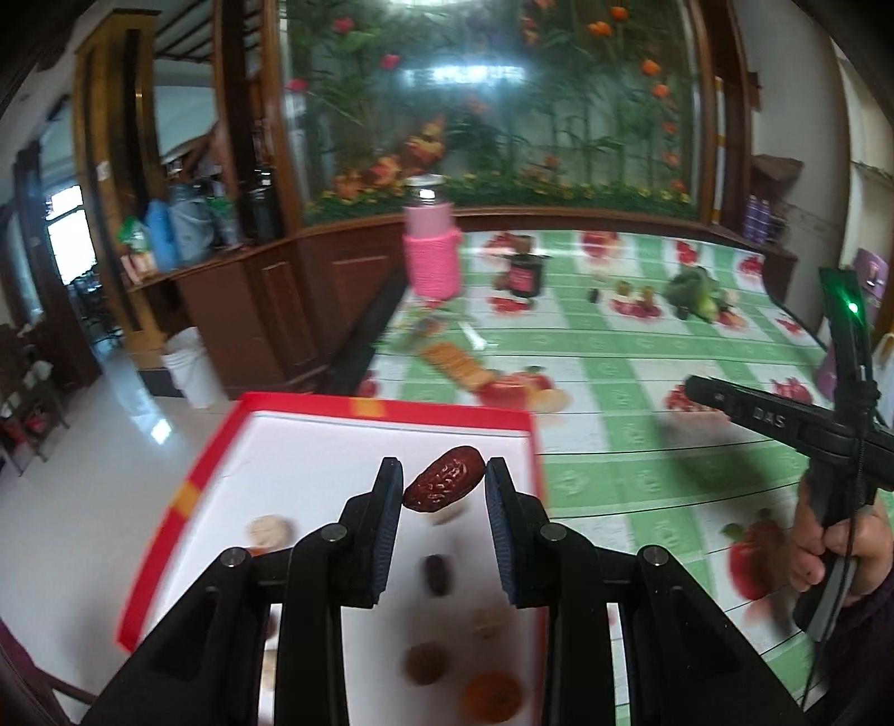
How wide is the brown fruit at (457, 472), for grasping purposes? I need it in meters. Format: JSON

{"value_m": 0.016}

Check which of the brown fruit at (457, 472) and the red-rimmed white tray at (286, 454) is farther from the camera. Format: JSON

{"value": "red-rimmed white tray"}

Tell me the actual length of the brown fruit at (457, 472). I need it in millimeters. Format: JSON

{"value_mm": 31}

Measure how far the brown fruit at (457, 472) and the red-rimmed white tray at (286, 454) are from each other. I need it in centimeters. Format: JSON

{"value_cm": 20.6}

